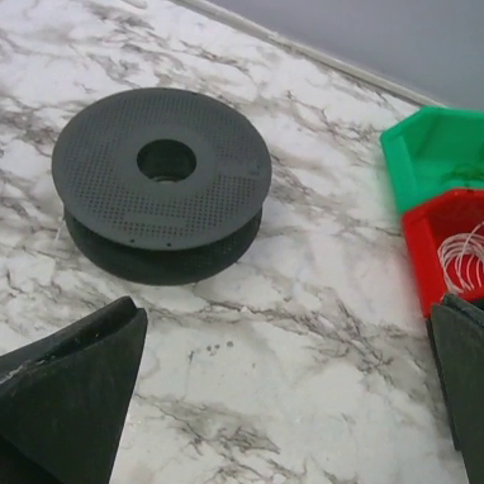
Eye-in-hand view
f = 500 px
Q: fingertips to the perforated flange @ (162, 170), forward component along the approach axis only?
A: 294mm
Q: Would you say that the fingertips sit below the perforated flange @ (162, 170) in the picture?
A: yes
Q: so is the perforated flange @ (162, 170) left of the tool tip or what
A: yes
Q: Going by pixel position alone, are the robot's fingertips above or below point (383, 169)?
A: below
